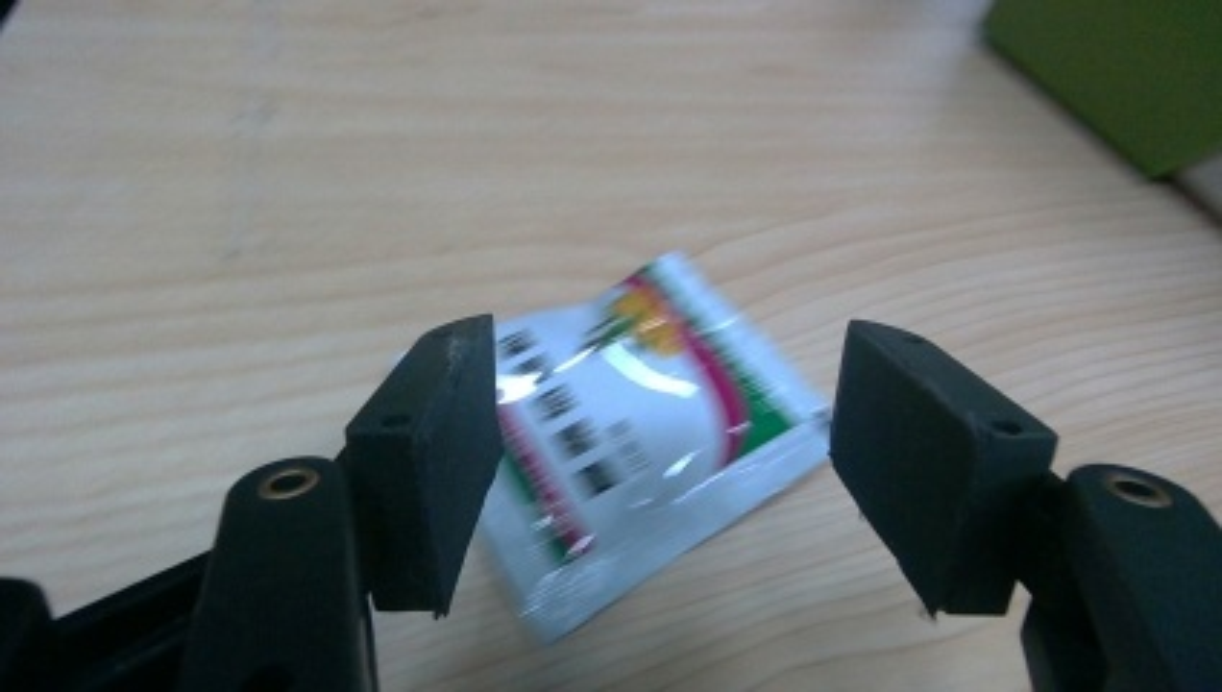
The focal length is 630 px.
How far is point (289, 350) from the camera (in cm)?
14.7
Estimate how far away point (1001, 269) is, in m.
0.200
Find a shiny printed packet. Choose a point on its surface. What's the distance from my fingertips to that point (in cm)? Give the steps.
Where the fingertips would meet: at (664, 388), depth ≈ 11.4 cm
Shiny printed packet: at (635, 433), depth ≈ 14.2 cm
Forward = object depth - fingertip depth = 14.2 - 11.4 = 2.8 cm
Right of the fingertips ≈ -0.4 cm
Down from the fingertips ≈ 1.2 cm
Straight-line distance = √(forward² + right² + down²) = √(2.8² + (-0.4)² + 1.2²) = 3.1 cm
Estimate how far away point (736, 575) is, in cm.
12.8
